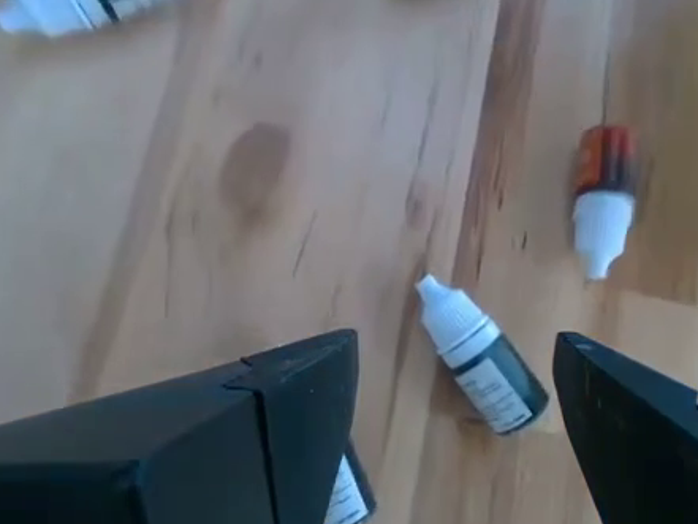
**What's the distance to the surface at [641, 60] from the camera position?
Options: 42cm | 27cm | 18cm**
18cm

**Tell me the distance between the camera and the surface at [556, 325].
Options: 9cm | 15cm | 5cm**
15cm

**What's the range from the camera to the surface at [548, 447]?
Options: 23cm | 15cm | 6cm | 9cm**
15cm

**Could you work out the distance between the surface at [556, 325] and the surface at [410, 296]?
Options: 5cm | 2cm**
5cm

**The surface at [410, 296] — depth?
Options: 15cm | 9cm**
15cm

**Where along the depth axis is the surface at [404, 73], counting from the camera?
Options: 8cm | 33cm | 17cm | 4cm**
17cm

